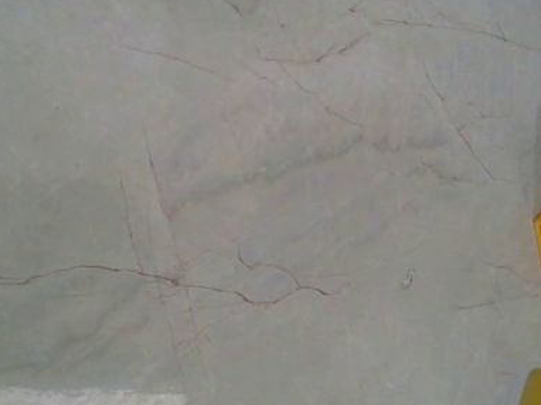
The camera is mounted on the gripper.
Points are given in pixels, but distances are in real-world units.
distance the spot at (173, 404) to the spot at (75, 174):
2.5 inches.
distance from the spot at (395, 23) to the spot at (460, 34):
1.3 inches.
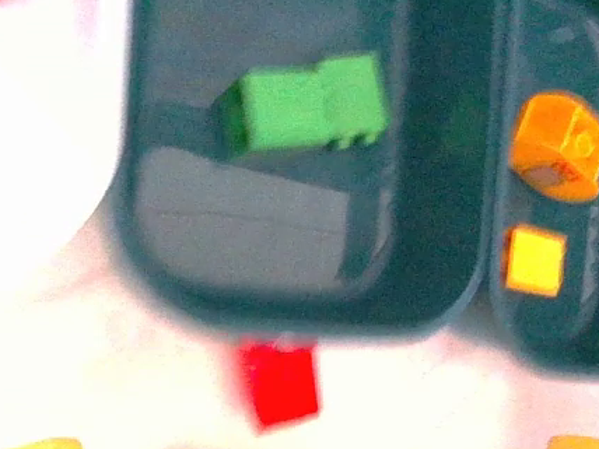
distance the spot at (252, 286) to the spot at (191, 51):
4.4 inches.
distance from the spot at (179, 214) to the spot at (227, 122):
1.9 inches.
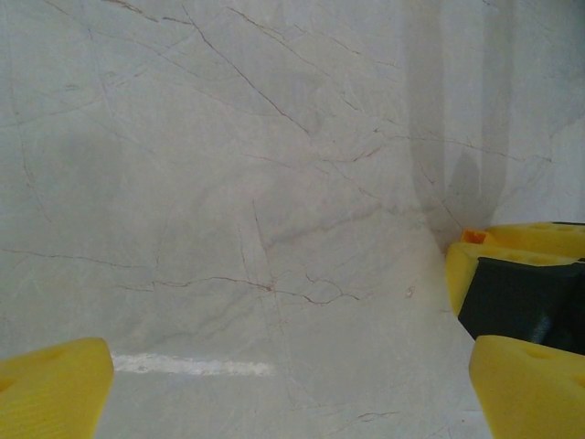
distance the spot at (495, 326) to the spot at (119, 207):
6.5 inches.
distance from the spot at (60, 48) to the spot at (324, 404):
7.0 inches.
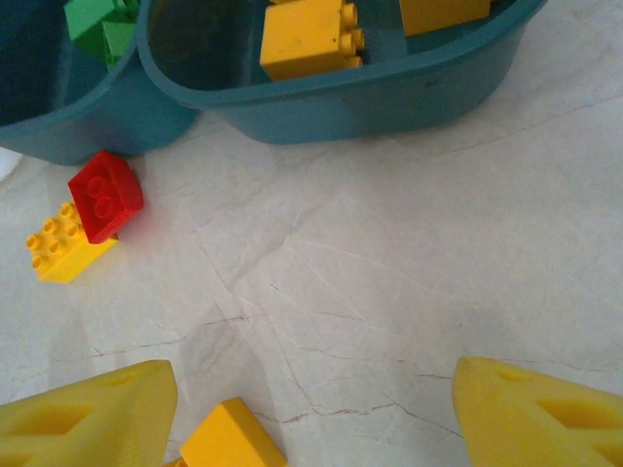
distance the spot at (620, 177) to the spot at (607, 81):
1.6 inches.
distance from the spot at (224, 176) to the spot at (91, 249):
3.7 inches.
